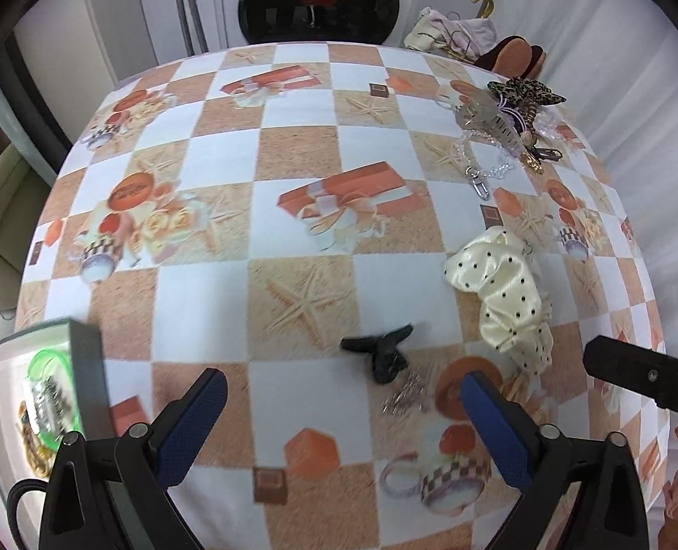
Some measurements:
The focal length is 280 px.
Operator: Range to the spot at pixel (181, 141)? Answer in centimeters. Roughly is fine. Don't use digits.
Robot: Twenty-one centimetres.
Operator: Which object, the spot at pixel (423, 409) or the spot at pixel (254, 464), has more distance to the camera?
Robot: The spot at pixel (423, 409).
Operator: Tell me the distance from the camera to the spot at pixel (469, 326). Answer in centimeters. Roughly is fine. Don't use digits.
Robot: Seventeen centimetres.
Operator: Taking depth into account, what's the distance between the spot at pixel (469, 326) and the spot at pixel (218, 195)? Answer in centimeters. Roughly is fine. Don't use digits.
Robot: Twenty centimetres.
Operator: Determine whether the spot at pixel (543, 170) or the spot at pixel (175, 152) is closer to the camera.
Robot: The spot at pixel (175, 152).
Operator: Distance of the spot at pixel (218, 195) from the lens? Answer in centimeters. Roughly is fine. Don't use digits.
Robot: Nineteen centimetres.
